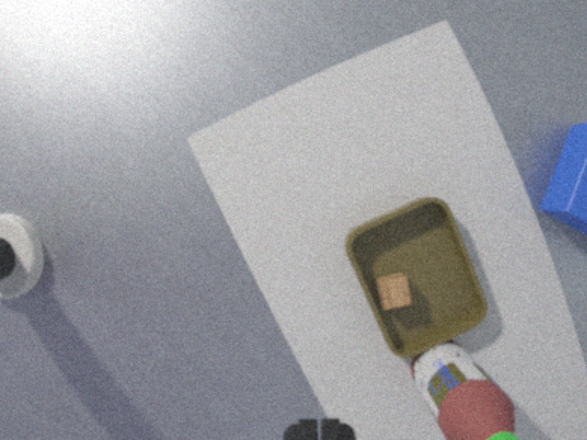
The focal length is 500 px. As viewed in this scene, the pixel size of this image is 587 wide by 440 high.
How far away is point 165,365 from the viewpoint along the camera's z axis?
48.4 centimetres

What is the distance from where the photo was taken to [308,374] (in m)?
0.478

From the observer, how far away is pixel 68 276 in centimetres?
48.2

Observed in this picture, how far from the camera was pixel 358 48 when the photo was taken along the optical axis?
0.459 m

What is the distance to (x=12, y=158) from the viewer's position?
476 mm

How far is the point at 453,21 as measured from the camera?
1.489 ft

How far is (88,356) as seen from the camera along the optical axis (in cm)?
48.6

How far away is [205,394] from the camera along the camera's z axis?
48.4 cm
